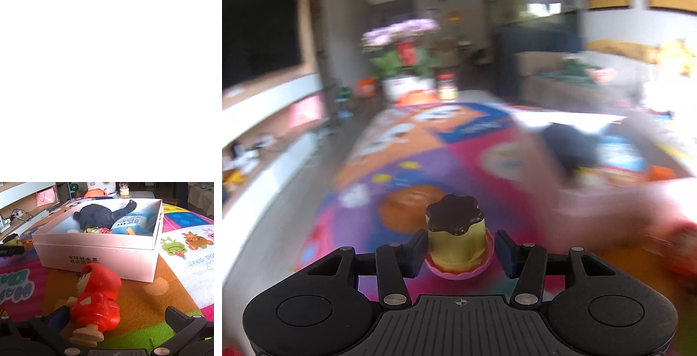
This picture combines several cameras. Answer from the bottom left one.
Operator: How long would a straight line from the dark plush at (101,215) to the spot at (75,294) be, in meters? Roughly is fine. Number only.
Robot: 0.16
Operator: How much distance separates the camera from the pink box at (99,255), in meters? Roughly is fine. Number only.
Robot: 0.20
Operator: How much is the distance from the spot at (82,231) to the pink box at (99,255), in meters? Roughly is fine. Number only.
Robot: 0.15
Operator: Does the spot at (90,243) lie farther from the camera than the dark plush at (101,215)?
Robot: No
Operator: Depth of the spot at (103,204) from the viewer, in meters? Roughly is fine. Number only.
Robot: 0.33
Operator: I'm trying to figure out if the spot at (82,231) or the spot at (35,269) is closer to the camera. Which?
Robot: spot at (35,269)
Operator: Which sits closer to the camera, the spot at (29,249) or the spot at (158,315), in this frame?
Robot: spot at (158,315)
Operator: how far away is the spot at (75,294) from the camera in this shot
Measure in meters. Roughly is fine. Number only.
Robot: 0.20
